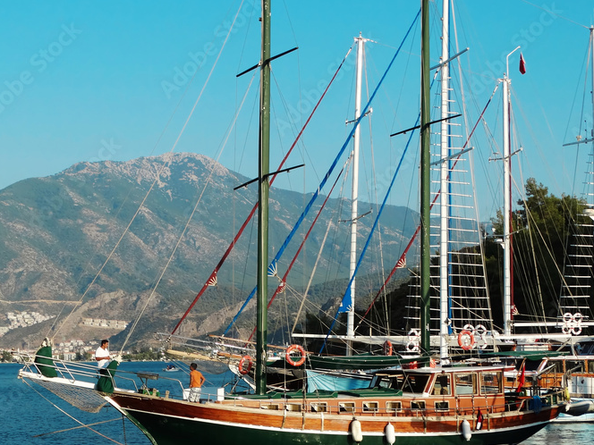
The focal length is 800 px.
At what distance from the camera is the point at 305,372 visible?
120ft

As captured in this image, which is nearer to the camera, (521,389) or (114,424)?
(521,389)

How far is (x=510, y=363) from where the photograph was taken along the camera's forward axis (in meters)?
45.1

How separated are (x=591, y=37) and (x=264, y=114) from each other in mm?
27407

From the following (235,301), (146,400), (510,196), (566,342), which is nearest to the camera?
(146,400)

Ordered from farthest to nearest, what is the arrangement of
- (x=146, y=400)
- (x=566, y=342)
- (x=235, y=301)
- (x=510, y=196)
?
(x=510, y=196) > (x=566, y=342) > (x=235, y=301) > (x=146, y=400)

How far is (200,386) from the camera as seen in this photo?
113 feet

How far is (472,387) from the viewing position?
37958mm

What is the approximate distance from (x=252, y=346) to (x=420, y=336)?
9.32 metres

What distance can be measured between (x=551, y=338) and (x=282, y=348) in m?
18.9

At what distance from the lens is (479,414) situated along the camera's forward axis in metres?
37.5

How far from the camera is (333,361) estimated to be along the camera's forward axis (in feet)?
136

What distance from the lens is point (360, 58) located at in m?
59.1

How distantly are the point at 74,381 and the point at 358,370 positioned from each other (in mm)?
19349

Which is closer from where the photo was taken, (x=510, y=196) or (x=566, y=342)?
(x=566, y=342)

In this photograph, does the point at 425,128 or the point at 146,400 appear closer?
the point at 146,400

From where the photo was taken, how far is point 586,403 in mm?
40588

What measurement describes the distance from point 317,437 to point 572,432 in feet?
67.6

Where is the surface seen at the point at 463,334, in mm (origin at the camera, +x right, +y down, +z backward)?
(7989, 5394, -38350)

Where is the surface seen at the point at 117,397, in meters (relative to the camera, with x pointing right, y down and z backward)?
(-7.44, 7.25, -32.49)

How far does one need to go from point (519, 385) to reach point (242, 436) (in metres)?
15.7

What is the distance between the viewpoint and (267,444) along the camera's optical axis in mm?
33109

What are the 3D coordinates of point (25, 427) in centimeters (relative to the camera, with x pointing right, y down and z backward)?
(-2025, 1531, -5806)
